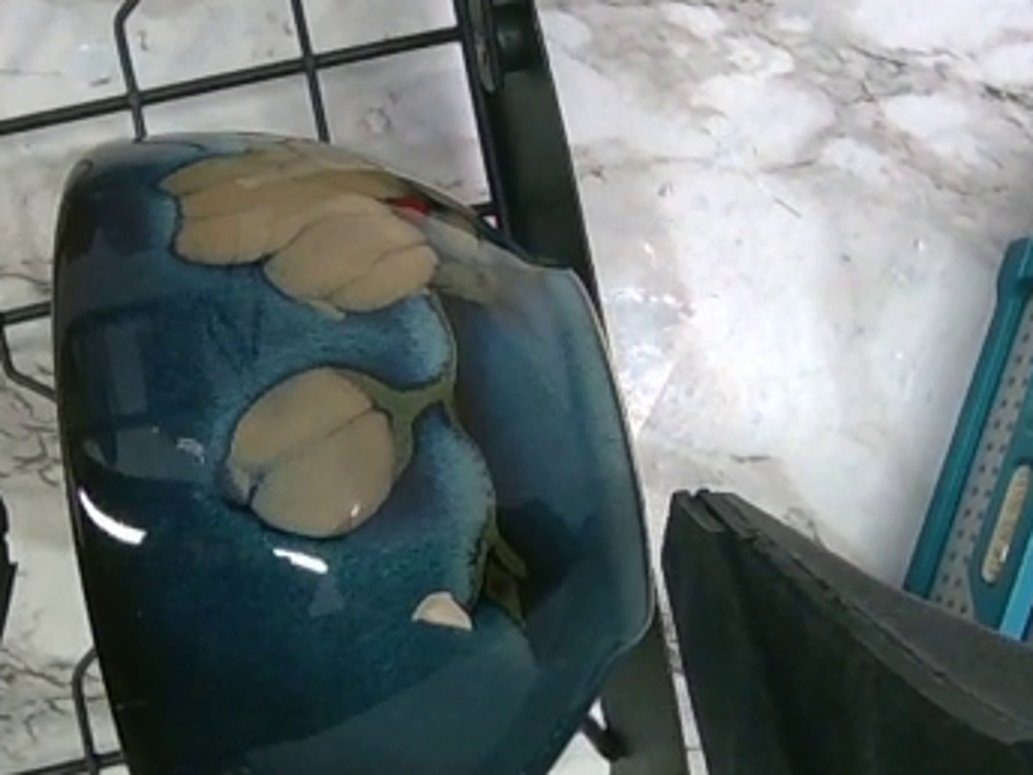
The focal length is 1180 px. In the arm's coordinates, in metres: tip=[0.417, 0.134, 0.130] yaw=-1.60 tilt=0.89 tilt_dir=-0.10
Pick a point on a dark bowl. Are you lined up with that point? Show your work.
Dark bowl: at (358, 503)
Where the gripper would land if it went straight down: (344, 523)
Offset right in the picture ≈ 0.001 m
Offset up in the picture ≈ 0.004 m
Picture right, in the arm's axes = (cos(yaw), sin(yaw)) = (cos(-1.60), sin(-1.60)) = (-0.029, -1.000)
Picture up, in the arm's axes = (-sin(yaw), cos(yaw)) = (1.000, -0.029)
Move = offset right * picture right + offset up * picture up = 0.001 * (-0.029, -1.000) + 0.004 * (1.000, -0.029) = (0.004, -0.001) m
Goal = tip + move = (0.417, 0.134) + (0.004, -0.001) = (0.421, 0.133) m
Distance to move = sqrt(0.004^2 + (-0.001)^2) = 0.004 m
Lined up (within 0.02 m)? 0.004 < 0.02, so yes
